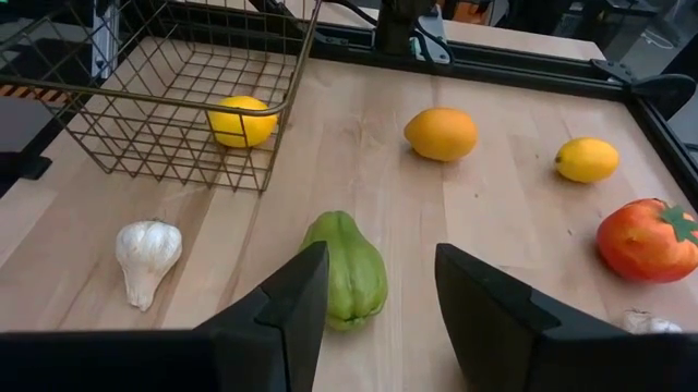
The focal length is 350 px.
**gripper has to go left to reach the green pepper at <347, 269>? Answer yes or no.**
Yes.

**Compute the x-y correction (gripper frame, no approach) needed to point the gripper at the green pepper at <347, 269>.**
1.4 centimeters to the left, then 8.2 centimeters down.

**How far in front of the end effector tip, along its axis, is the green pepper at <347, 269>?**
12.4 centimeters.

